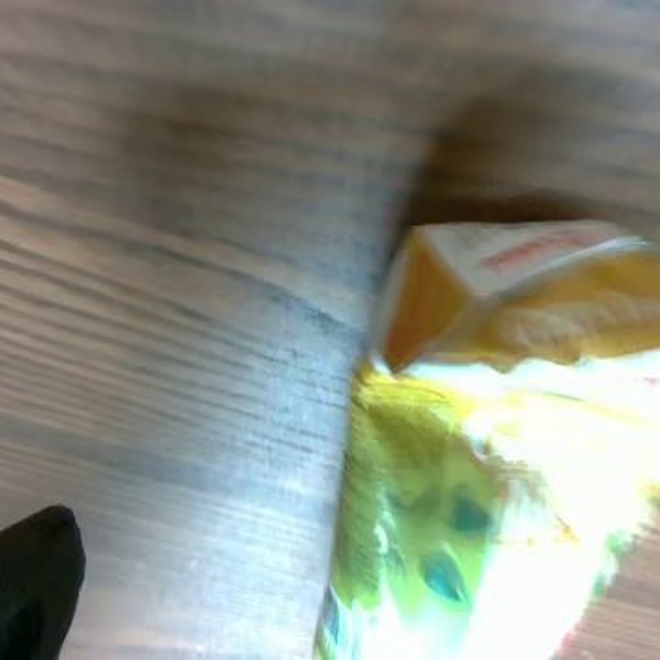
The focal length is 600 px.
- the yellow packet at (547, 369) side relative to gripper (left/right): right
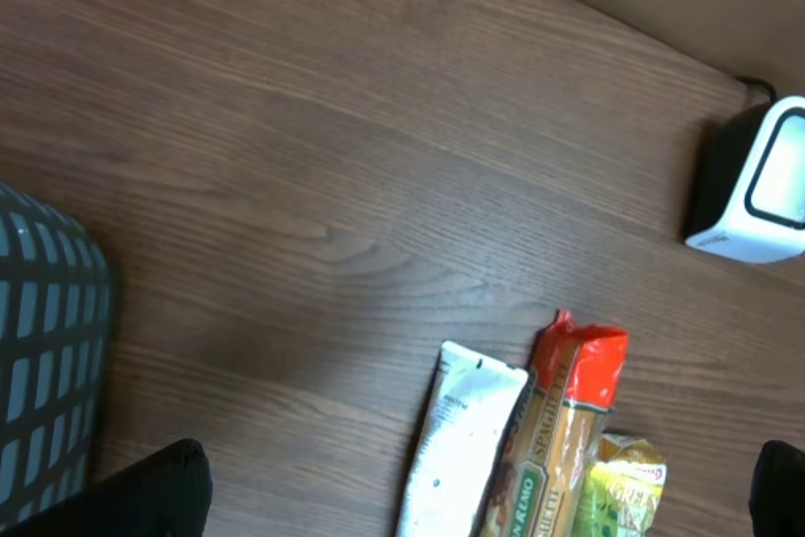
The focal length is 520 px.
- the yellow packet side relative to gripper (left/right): right
